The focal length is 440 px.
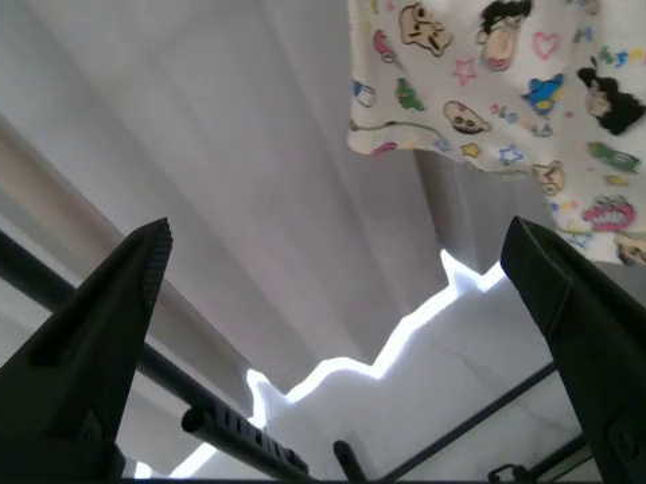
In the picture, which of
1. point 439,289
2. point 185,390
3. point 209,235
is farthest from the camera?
point 439,289

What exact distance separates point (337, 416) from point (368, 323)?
23.5 centimetres

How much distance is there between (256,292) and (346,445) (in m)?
0.415

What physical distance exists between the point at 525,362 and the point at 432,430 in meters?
0.262

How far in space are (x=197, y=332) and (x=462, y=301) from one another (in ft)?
2.147

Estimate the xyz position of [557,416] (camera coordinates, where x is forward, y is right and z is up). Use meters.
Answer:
(0.928, 0.489, -0.365)

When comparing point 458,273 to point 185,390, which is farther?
point 458,273

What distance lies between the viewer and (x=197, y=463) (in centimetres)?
106.6

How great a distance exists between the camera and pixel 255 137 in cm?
73.9

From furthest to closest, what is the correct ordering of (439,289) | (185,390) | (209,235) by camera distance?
1. (439,289)
2. (209,235)
3. (185,390)

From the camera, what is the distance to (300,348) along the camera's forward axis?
3.531 ft

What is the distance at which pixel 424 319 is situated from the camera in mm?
1121

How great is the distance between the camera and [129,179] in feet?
2.191

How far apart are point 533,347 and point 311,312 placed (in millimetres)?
516

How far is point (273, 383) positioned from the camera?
109.6 cm

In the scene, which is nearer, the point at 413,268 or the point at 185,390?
the point at 185,390

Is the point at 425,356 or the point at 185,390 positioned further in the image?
the point at 425,356

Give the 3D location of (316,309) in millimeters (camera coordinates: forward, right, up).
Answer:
(1029, -16, -161)

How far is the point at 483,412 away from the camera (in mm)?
963

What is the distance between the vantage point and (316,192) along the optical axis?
0.867 metres

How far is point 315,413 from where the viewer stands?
1071 millimetres

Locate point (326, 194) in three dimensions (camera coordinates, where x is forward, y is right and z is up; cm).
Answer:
(87.9, 0.5, 9.4)

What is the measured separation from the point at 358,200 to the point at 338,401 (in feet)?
1.649
